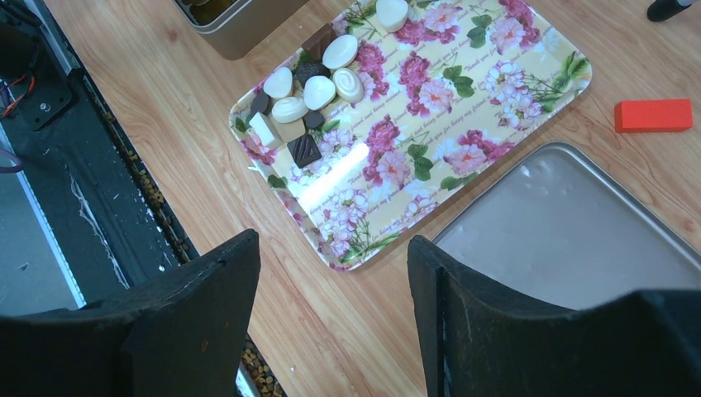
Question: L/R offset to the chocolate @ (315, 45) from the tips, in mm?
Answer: left by 26

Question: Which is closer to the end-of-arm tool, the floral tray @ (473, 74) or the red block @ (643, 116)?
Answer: floral tray

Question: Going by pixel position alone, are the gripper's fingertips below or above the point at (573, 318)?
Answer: above

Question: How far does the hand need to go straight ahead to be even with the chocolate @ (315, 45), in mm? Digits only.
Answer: 261

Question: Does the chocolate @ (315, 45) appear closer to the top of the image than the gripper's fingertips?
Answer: yes

